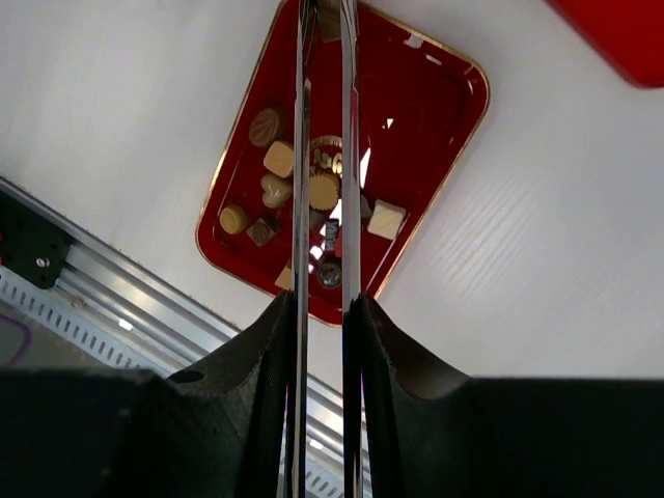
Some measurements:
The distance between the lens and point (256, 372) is 7.4 centimetres.
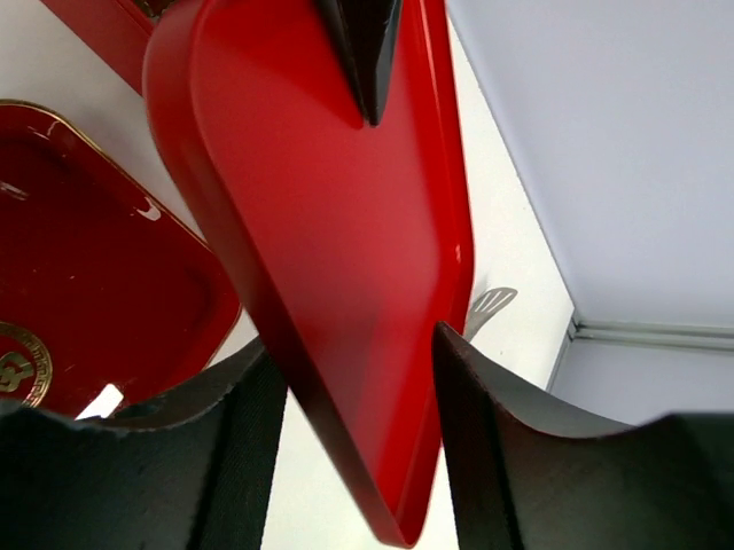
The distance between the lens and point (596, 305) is 76.4 centimetres.
